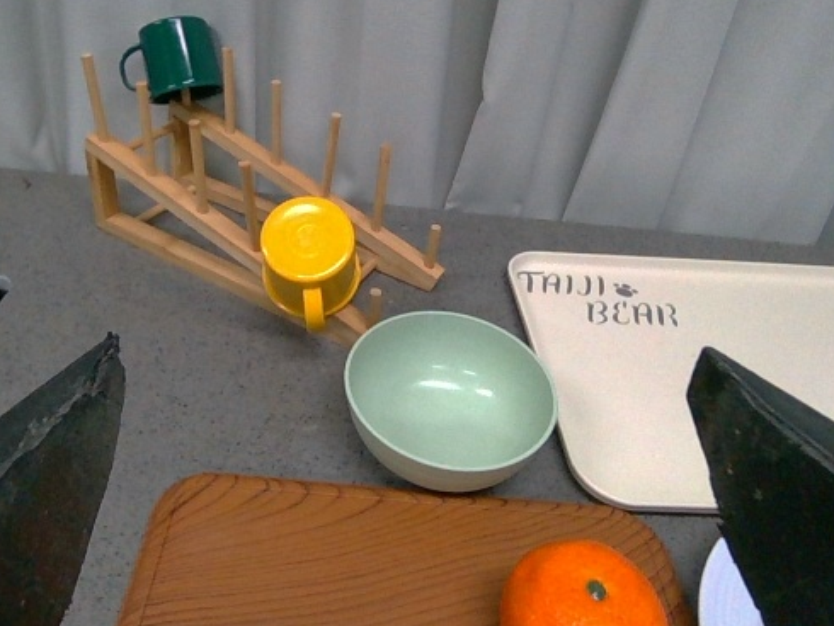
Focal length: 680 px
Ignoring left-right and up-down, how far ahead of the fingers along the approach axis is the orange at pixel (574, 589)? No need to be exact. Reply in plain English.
In the gripper's forward direction, the gap from the tips to the orange at pixel (574, 589) measures 4 inches.
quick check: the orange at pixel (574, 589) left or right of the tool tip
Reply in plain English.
Compared with the jaws, the orange at pixel (574, 589) is off to the right.
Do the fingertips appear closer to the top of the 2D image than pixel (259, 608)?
Yes.
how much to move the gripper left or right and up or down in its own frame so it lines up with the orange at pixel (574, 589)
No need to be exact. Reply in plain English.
To line the gripper up with the orange at pixel (574, 589) in its own frame, it should move 4 inches to the right and 9 inches down.
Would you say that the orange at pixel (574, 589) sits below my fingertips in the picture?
Yes.
